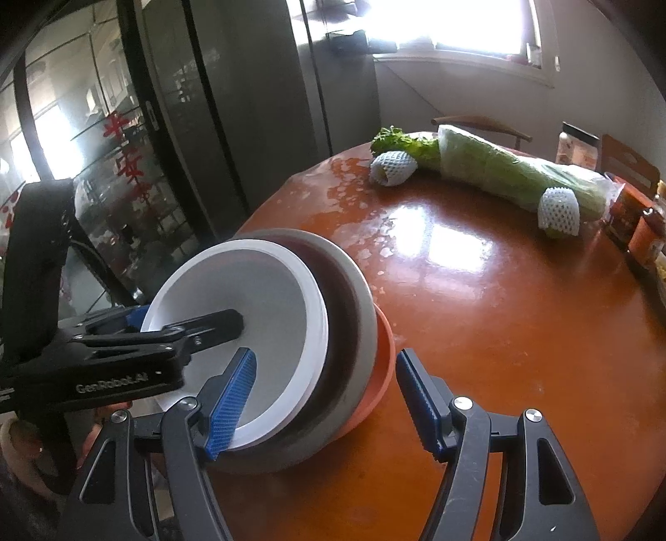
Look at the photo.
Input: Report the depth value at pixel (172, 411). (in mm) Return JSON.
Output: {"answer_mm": 65}
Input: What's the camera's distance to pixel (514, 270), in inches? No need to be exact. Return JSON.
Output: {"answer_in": 8}
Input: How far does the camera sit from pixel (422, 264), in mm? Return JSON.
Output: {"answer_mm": 240}
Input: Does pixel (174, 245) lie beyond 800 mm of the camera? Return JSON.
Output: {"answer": true}
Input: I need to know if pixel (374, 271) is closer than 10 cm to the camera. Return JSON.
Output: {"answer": false}
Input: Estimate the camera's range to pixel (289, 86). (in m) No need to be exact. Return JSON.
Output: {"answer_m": 0.64}
